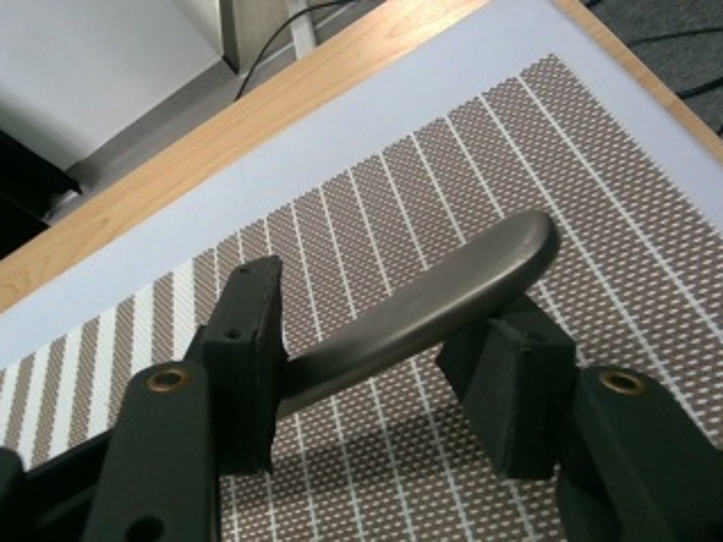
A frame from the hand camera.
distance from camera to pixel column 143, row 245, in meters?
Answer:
0.225
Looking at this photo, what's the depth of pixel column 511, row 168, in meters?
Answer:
0.152
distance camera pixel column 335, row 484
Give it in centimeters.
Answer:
12.9
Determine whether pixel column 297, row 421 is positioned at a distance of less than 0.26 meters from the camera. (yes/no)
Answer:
yes
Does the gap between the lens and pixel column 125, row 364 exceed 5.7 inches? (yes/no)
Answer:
yes
